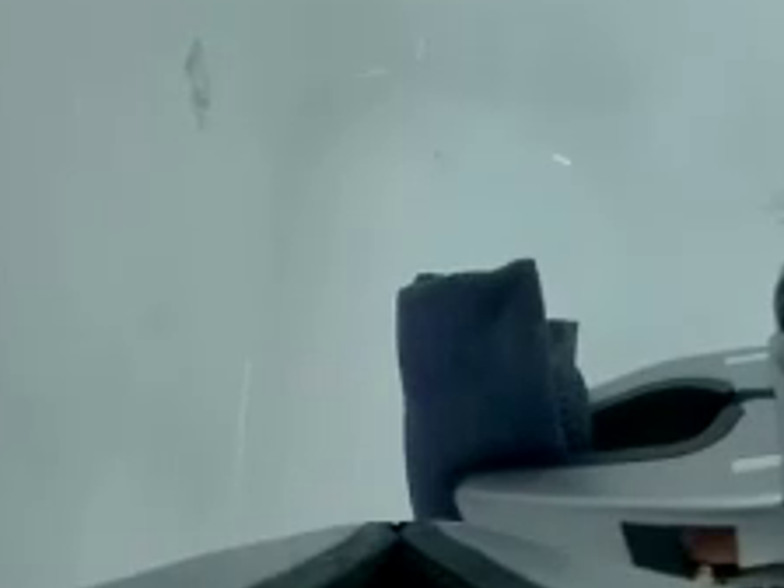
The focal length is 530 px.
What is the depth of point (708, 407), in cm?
16.2
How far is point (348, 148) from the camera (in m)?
0.69
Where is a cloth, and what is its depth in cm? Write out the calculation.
Pixel: (488, 383)
Edges: (402, 402), (579, 376)
Size in pixels = sqrt((579 - 402)^2 + (402 - 376)^2) = 179 px
Physical size: about 5.9 cm
Depth = focal length * physical size / size in pixels = 530 * 5.9 / 179 = 17.5 cm
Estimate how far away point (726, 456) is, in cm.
12.8
